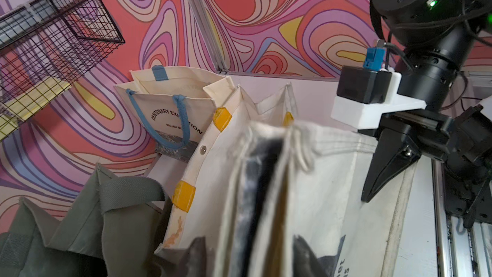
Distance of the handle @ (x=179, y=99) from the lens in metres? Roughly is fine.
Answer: Roughly 0.49 meters.
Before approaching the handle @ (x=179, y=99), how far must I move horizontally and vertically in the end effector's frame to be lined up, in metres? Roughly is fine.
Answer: Left 0.14 meters / down 0.10 meters.
